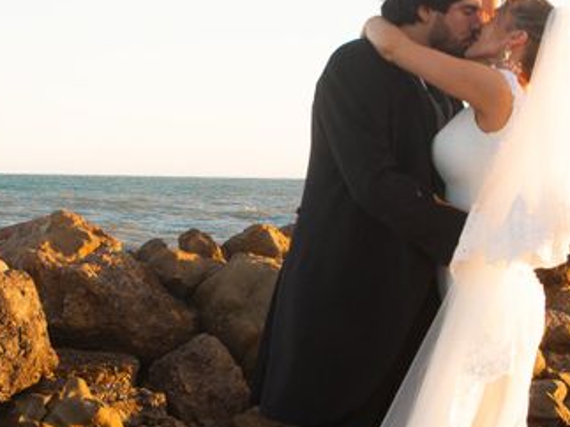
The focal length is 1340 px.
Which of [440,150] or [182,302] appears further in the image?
[182,302]

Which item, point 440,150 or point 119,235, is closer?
point 440,150

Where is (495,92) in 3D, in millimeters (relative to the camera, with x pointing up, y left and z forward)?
(381, -655, 4291)

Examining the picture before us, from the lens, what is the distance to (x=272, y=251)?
1115 centimetres

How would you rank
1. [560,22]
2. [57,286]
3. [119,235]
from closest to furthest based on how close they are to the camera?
[560,22] → [57,286] → [119,235]

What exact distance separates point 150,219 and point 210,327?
99.0ft

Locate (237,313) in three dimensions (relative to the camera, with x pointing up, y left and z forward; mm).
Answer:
(-683, 330, 9255)

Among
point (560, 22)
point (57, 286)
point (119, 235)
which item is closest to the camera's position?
point (560, 22)

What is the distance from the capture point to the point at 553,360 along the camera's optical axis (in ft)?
35.3

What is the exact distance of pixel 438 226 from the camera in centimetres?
431

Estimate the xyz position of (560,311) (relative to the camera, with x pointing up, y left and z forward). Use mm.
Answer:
(-859, -2414, 12206)

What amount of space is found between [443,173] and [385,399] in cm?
78

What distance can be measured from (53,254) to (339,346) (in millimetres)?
4879

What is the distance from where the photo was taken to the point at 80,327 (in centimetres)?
870

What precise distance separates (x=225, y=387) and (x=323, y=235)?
4.41m

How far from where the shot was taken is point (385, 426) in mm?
4432

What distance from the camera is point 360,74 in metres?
4.39

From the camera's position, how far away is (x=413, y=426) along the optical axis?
4330mm

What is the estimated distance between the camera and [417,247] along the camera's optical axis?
4.38 m

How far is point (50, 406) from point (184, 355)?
56.8 inches

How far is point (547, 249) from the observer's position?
4.28 metres

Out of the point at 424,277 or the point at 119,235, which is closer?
the point at 424,277

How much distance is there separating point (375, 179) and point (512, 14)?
0.70m
